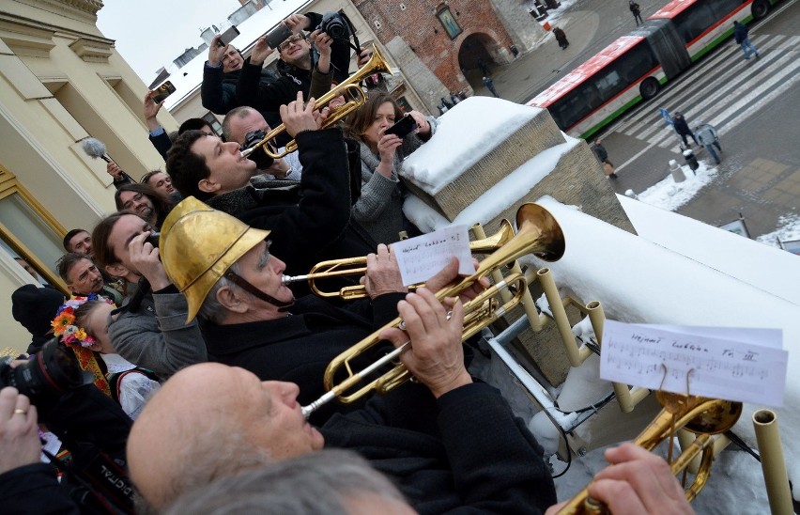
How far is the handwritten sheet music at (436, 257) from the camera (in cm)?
206.6
